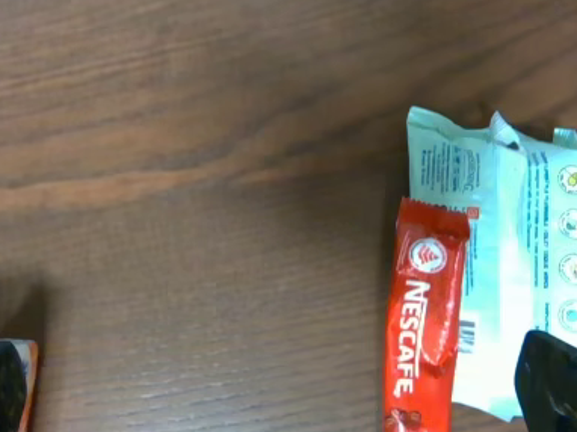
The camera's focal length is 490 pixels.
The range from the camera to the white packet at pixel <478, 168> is 0.22 m.
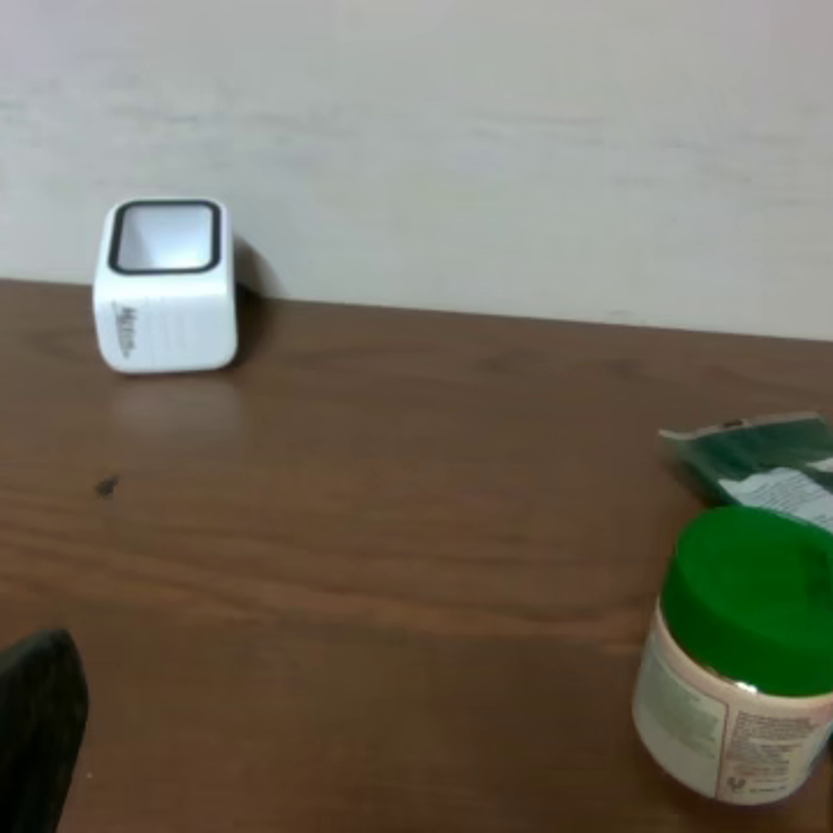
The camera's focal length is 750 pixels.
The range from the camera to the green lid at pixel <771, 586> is 0.24 m.
